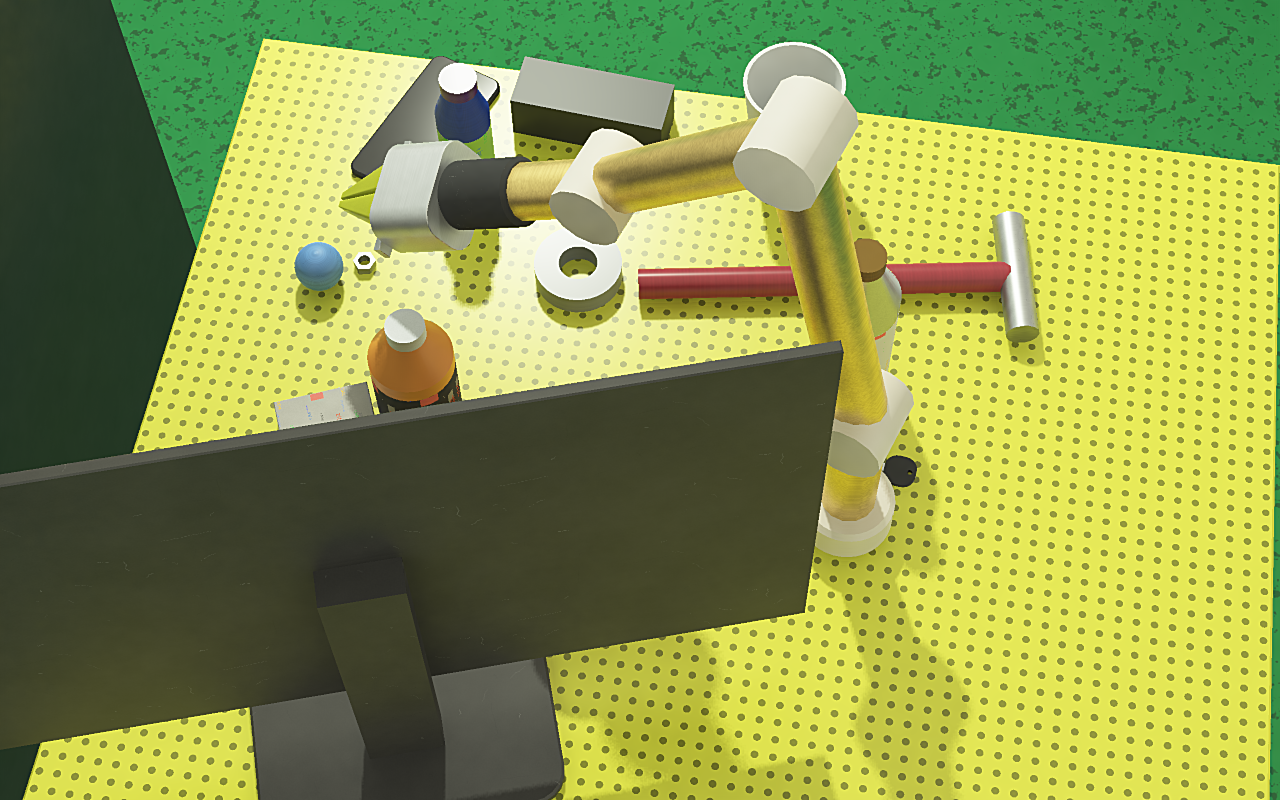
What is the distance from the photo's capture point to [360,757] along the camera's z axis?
59.93 inches

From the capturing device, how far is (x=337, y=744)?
152.7 cm

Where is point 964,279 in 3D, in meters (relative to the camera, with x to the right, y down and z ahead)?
(0.262, -0.097, 1.703)

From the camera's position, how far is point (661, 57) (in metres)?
2.847

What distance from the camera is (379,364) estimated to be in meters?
1.573

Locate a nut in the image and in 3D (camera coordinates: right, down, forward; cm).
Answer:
(362, 258), at (-22.9, -11.7, 174.0)

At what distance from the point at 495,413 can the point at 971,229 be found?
699 millimetres

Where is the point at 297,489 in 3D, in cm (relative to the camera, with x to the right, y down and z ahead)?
(-19.6, 5.1, 120.7)

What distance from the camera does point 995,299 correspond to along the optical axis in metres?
1.721

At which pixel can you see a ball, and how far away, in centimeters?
[318,266], 169.8 centimeters

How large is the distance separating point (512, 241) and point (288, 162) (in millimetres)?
210

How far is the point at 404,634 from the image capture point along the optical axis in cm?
134.3

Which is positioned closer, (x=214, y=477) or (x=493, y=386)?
(x=214, y=477)

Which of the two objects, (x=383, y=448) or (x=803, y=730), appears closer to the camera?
(x=383, y=448)

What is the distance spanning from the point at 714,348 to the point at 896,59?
49.21 inches

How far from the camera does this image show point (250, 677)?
1.424 meters

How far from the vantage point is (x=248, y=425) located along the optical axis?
65.69 inches

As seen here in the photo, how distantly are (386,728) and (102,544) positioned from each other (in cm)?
32.2

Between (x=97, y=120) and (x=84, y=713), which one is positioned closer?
(x=84, y=713)
